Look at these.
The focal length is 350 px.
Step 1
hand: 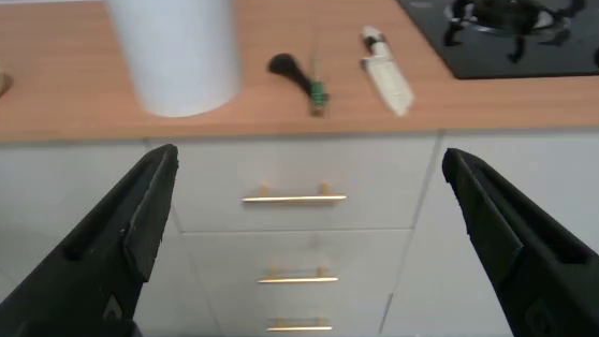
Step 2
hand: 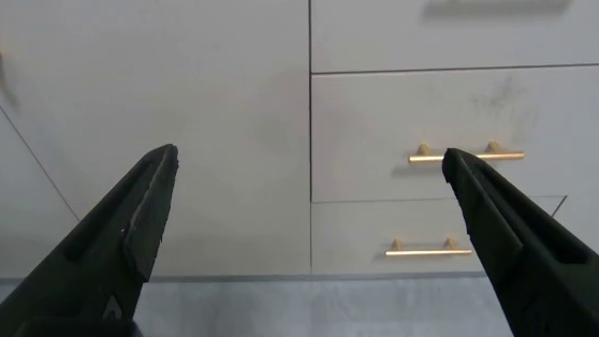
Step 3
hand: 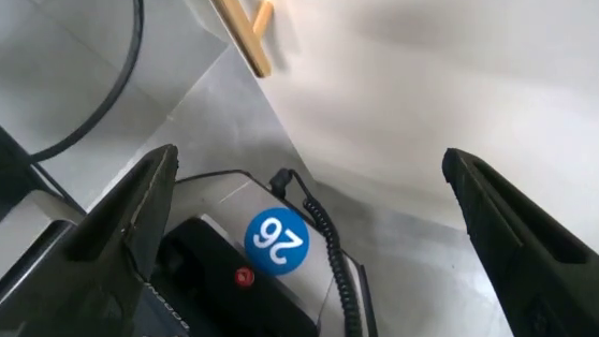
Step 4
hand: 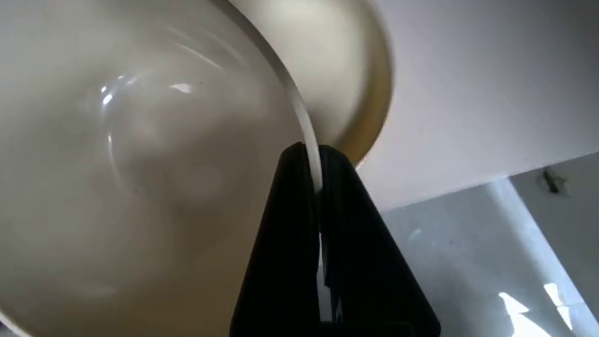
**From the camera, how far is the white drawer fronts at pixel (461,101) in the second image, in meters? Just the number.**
0.43

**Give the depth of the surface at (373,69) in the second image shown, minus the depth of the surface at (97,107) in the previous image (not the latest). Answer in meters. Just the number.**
-0.34

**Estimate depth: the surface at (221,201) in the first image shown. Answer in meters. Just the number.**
0.53

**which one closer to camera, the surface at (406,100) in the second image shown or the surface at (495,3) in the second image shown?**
surface at (495,3) in the second image shown

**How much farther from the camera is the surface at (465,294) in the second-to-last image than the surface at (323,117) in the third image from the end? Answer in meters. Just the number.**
0.24

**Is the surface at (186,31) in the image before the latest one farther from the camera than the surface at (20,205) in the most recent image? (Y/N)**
Y

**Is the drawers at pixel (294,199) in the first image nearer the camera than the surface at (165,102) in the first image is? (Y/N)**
N

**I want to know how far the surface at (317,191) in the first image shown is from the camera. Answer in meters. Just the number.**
0.52

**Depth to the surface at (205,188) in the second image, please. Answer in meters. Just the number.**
0.53

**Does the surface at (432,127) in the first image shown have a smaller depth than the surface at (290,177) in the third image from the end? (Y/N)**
Y

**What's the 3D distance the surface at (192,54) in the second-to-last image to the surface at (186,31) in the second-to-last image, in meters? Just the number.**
0.07

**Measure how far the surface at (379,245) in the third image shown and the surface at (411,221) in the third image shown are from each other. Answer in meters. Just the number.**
0.08

